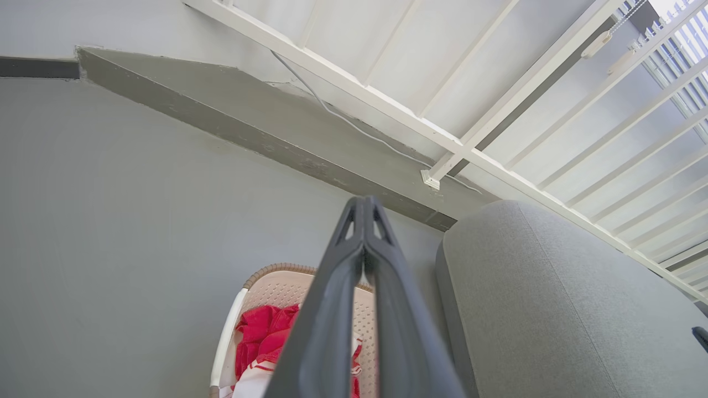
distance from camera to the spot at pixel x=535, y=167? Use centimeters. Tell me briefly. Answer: The spot at pixel x=535, y=167 is at a depth of 98.9 centimeters.
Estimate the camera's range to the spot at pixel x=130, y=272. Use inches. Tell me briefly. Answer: The spot at pixel x=130, y=272 appears at a camera distance of 16.3 inches.
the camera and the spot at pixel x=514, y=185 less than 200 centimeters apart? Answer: yep
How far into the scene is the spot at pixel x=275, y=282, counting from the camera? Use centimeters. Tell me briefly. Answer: The z-distance from the camera to the spot at pixel x=275, y=282 is 42.2 centimeters.
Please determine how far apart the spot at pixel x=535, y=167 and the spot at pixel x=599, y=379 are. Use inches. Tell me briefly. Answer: distance from the spot at pixel x=535, y=167 to the spot at pixel x=599, y=379 is roughly 31.5 inches
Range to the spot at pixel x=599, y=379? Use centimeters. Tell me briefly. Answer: Along the camera's viewing axis, the spot at pixel x=599, y=379 is 35.2 centimeters out.
